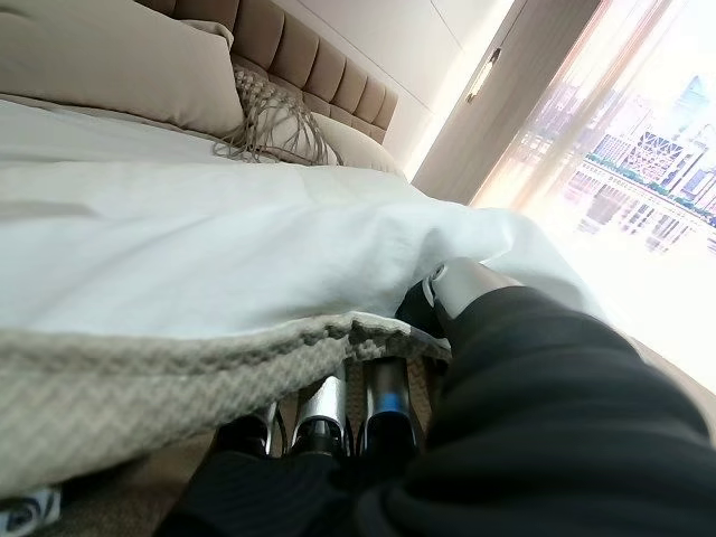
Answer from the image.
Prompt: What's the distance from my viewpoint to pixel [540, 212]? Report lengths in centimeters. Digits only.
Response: 234

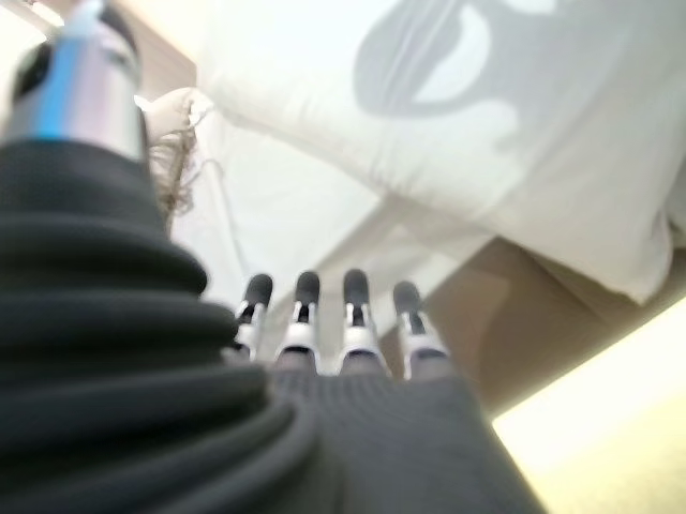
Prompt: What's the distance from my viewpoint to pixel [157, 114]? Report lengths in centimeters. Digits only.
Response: 148

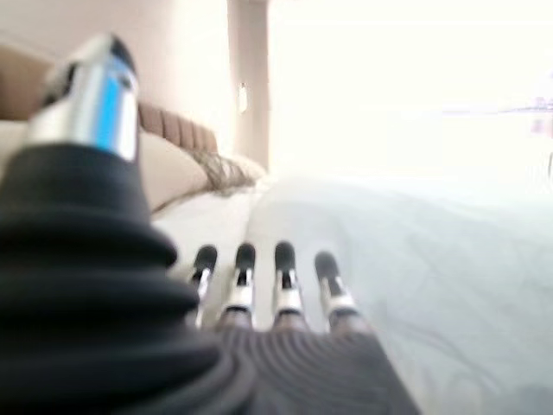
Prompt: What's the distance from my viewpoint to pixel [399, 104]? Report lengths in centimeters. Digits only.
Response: 226

